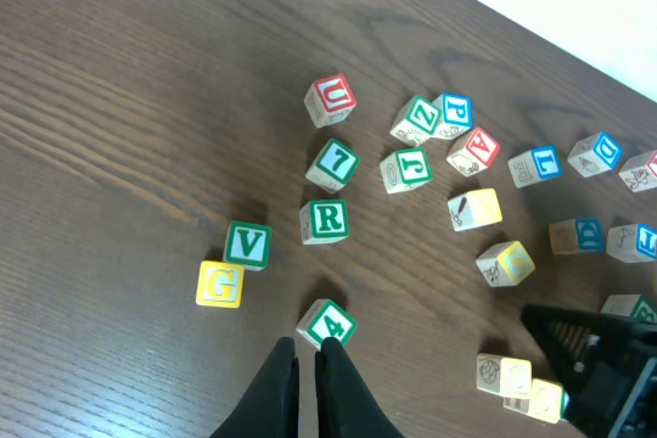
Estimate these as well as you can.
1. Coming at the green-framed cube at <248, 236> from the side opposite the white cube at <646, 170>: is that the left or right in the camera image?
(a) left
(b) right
(a)
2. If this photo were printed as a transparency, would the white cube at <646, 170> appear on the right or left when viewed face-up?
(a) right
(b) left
(a)
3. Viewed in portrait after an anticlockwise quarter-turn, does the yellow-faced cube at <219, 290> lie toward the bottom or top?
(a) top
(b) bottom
(b)
